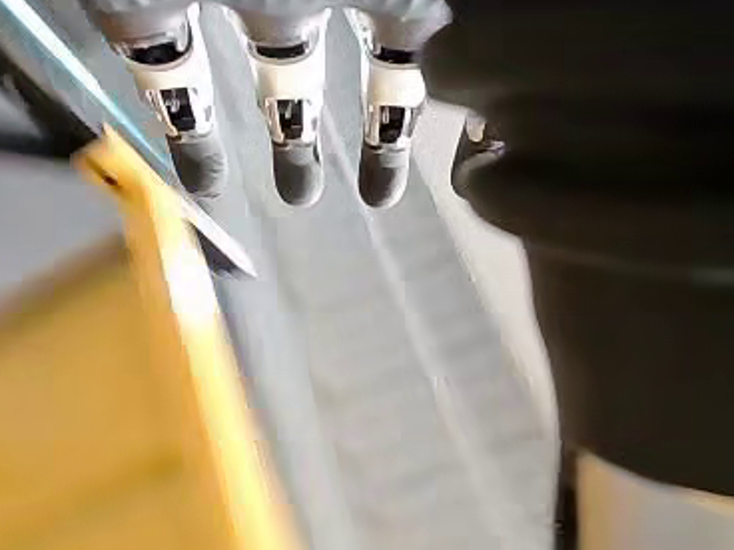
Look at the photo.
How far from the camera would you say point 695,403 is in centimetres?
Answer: Around 5.2 cm.
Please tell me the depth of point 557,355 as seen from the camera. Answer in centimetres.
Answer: 6.4 cm or so.
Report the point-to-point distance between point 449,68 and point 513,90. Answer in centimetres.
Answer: Roughly 1.0 cm in a straight line.
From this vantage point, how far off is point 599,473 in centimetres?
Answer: 6.2 cm from the camera.
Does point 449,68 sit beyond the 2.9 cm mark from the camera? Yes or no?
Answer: yes
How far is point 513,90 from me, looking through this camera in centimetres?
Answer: Close to 5.7 cm.
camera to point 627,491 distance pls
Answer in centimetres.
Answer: About 6.0 cm.
